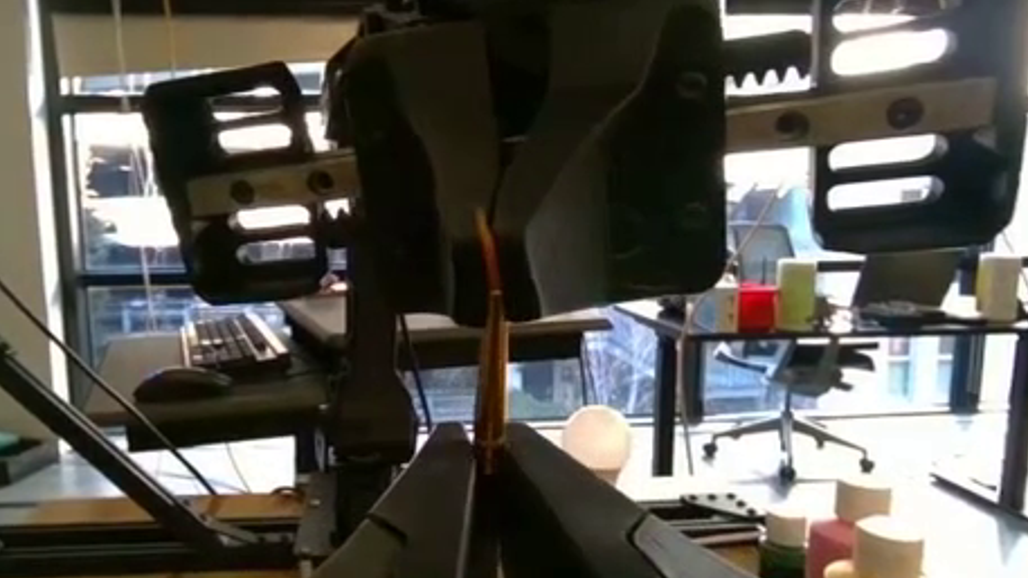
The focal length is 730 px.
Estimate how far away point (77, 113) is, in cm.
339.4
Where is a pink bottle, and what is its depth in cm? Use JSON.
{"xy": [862, 493], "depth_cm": 38.4}
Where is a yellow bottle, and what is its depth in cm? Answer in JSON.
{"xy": [882, 574], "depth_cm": 32.5}
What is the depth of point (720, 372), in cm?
348.5
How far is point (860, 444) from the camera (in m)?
3.33
